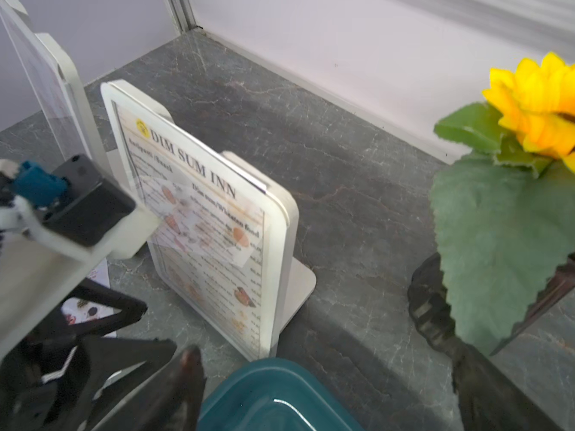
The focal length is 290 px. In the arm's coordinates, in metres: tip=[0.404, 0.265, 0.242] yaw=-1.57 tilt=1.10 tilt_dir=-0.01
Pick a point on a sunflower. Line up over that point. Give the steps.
Sunflower: at (571, 138)
Spot straight below the gripper: (322, 400)
Gap right in the image ~ 0.111 m
Gap up in the image ~ 0.085 m
Image right, in the arm's axes = (cos(yaw), sin(yaw)) = (cos(-1.57), sin(-1.57)) = (0.001, -1.000)
Image up, in the arm's axes = (-sin(yaw), cos(yaw)) = (1.000, 0.001)
Move = gap right * image right + gap up * image up = 0.111 * (0.001, -1.000) + 0.085 * (1.000, 0.001) = (0.085, -0.111) m
Target = tip + move = (0.404, 0.265) + (0.085, -0.111) = (0.489, 0.154) m
Distance to move = sqrt(0.085**2 + (-0.111)**2) = 0.140 m
Lined up before moving (within 0.02 m)? 0.140 >= 0.02, so no
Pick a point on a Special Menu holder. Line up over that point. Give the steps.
Special Menu holder: at (222, 243)
Spot straight below the gripper: (322, 400)
Gap right in the image ~ -0.074 m
Gap up in the image ~ 0.083 m
Image right, in the arm's axes = (cos(yaw), sin(yaw)) = (cos(-1.57), sin(-1.57)) = (0.001, -1.000)
Image up, in the arm's axes = (-sin(yaw), cos(yaw)) = (1.000, 0.001)
Move = gap right * image right + gap up * image up = -0.074 * (0.001, -1.000) + 0.083 * (1.000, 0.001) = (0.083, 0.074) m
Target = tip + move = (0.404, 0.265) + (0.083, 0.074) = (0.487, 0.339) m
Distance to move = sqrt(0.083**2 + 0.074**2) = 0.111 m
Lined up before moving (within 0.02 m)? 0.111 >= 0.02, so no
